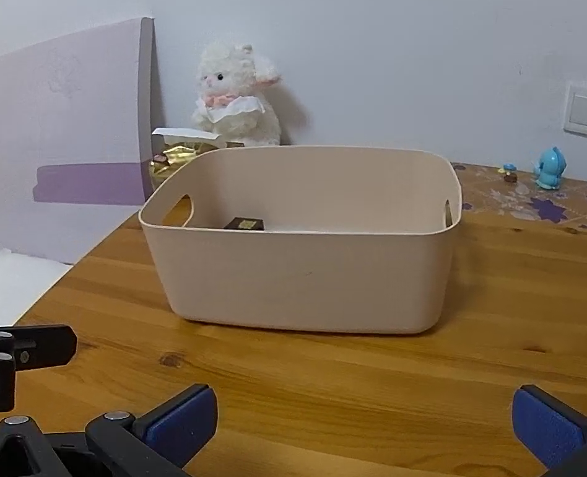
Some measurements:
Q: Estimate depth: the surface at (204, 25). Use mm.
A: 833 mm
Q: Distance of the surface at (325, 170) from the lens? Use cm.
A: 55.3 cm
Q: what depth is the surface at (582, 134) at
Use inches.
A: 27.3 in
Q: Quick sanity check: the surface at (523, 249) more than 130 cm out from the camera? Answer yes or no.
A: No
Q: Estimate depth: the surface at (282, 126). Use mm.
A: 890 mm
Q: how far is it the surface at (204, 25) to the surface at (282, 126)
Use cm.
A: 26.1 cm
